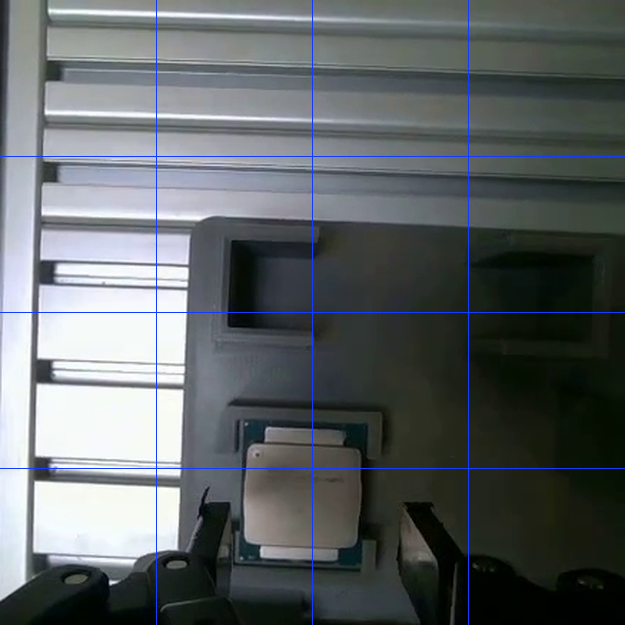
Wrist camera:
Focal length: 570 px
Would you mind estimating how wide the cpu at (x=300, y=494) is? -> about 43 mm
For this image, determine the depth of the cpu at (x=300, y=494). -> about 204 mm
